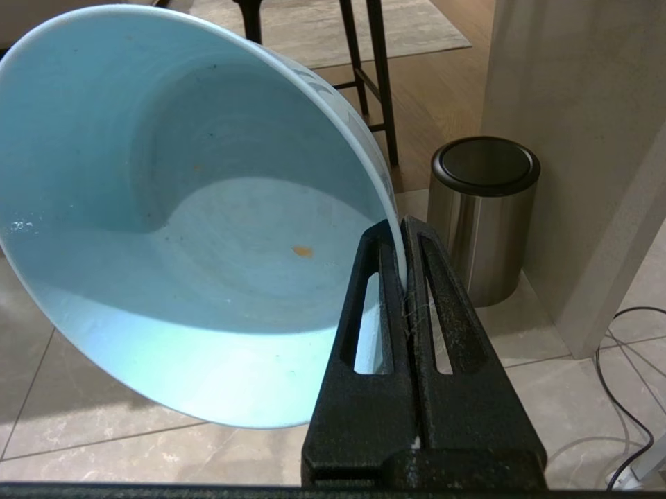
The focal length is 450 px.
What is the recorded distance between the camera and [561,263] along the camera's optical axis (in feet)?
2.764

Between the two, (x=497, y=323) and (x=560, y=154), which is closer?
(x=560, y=154)

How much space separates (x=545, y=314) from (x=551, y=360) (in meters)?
0.111

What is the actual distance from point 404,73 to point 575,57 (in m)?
1.370

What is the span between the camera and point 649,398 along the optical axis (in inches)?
30.65

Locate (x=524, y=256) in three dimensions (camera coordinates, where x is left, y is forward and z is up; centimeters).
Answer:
(-44.4, 99.7, -1.6)

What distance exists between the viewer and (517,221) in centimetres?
82.5

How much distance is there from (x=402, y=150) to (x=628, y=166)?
3.157 feet

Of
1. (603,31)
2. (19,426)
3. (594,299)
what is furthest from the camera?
(19,426)

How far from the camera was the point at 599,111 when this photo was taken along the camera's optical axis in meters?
0.652

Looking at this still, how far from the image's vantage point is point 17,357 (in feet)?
3.420

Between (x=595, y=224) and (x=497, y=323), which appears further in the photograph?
(x=497, y=323)

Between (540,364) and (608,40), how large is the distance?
1.922 ft

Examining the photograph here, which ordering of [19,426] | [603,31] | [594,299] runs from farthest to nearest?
[19,426] > [594,299] > [603,31]

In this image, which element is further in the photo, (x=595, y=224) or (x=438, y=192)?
(x=438, y=192)

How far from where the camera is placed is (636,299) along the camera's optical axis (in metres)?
0.930

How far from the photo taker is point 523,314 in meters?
0.944

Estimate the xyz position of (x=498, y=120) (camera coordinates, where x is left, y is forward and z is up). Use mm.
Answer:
(-391, 1021, 302)

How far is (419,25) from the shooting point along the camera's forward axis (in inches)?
93.90

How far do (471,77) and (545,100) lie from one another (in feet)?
3.894

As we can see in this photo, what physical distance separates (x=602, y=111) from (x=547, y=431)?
54.9 centimetres

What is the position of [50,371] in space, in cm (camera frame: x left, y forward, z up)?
(60.9, 100.2, -26.6)

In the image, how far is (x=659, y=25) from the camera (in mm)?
514
